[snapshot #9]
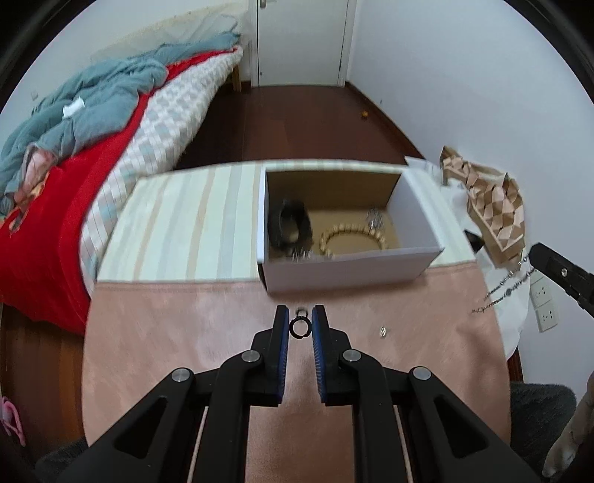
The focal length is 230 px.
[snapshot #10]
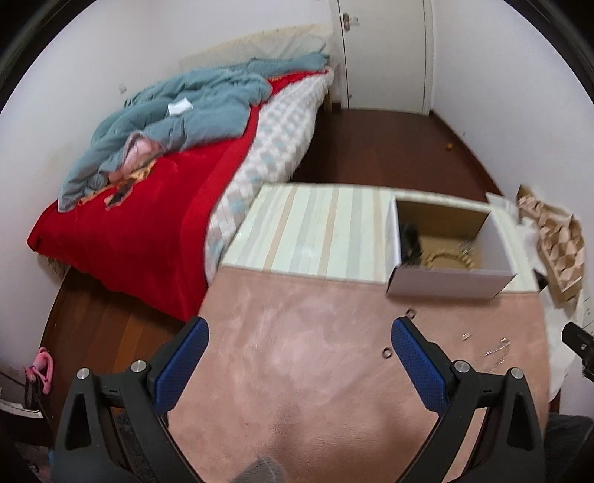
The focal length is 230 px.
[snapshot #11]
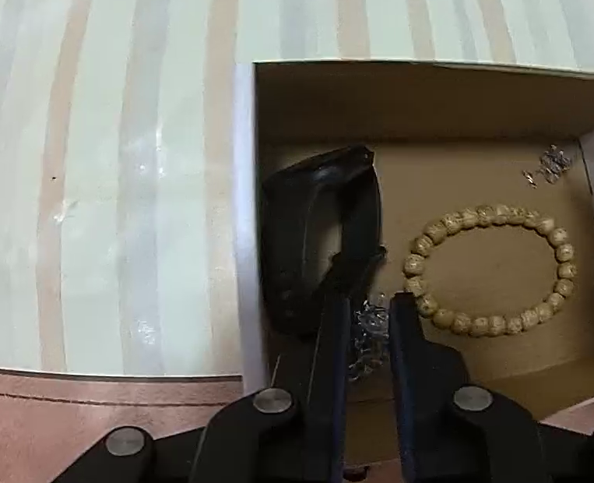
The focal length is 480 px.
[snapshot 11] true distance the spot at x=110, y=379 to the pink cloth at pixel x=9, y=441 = 66 millimetres
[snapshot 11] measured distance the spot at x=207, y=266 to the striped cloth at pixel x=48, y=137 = 99 millimetres
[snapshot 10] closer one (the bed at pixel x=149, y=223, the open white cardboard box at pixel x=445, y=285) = the open white cardboard box
